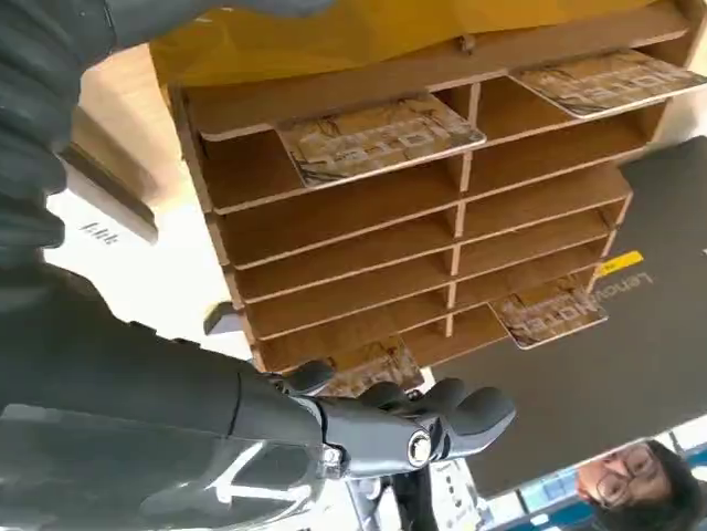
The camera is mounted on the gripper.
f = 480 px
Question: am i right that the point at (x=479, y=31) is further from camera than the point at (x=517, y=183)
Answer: No

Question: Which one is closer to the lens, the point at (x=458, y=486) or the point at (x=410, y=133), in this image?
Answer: The point at (x=410, y=133)

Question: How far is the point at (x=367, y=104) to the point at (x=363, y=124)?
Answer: 0.011 m

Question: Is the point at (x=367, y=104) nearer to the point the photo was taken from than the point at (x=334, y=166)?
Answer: No

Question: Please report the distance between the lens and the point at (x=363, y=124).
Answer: 0.147 m

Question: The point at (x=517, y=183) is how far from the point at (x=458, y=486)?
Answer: 2.118 m

